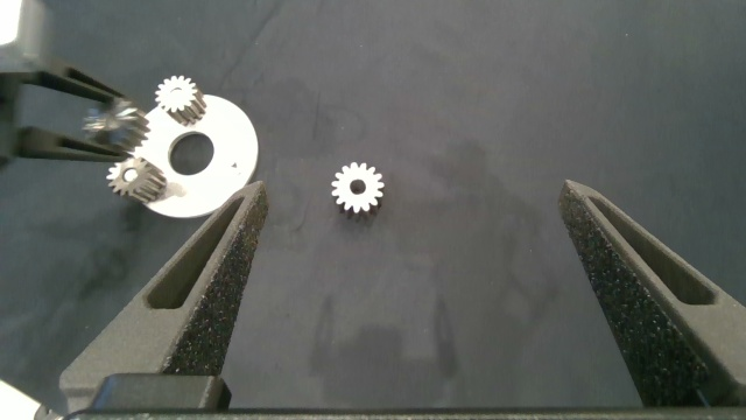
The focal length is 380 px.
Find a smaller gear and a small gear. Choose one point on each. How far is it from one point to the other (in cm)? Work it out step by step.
Smaller gear: pixel (135, 176), depth ≈ 36.0 cm
Small gear: pixel (180, 99), depth ≈ 38.0 cm
Difference across the image ≈ 8.6 cm
Depth difference = 38.0 − 36.0 = 2.0 cm
Total distance = √(difference across the image² + depth difference²) = √(8.6² + 2.0²) = 8.8 cm
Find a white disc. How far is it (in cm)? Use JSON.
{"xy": [198, 193], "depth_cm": 38.2}
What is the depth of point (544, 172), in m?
0.399
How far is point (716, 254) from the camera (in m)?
0.378
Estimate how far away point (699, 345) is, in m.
0.067
